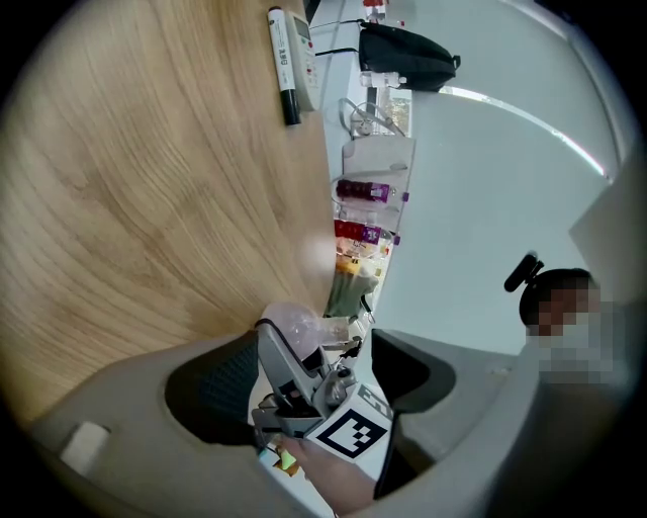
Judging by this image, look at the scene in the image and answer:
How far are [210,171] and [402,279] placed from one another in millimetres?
763

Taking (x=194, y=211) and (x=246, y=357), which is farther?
(x=194, y=211)

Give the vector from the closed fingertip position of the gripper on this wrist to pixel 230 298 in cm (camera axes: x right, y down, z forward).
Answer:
(-10.1, -1.1, 3.1)

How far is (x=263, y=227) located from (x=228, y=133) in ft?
0.329

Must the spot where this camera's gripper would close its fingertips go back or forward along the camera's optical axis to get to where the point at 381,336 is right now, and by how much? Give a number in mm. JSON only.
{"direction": "back", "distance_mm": 35}

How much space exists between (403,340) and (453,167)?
861 mm

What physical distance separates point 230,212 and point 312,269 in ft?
0.728

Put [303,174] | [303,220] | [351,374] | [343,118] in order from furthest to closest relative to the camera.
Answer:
[343,118], [303,220], [303,174], [351,374]

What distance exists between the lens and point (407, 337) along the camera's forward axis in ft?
0.220

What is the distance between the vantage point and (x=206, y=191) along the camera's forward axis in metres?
0.097

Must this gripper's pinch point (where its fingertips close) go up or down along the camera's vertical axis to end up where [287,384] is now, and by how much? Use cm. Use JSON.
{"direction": "down", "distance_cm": 7.9}

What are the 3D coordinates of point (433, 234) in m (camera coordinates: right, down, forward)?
(0.503, -0.106, 0.595)

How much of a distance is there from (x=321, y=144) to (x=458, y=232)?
696mm

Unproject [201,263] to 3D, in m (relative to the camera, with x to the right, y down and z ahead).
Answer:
(-0.098, 0.005, 0.107)

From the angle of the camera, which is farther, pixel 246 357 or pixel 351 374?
pixel 351 374

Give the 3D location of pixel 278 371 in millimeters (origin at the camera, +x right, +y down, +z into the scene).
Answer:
(-44, 118, 133)

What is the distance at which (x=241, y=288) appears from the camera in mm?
153

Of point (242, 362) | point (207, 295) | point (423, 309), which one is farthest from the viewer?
point (423, 309)

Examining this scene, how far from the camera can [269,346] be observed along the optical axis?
140 mm

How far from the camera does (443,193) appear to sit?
555 millimetres

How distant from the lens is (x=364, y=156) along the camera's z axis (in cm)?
47.3

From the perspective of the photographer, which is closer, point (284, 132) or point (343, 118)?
point (284, 132)

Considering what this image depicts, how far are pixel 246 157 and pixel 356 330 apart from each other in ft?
2.703

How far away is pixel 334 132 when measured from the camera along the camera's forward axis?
452mm

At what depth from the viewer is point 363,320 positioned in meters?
0.766

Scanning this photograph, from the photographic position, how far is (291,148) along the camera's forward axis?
169mm

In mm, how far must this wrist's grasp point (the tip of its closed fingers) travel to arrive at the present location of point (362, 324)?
753
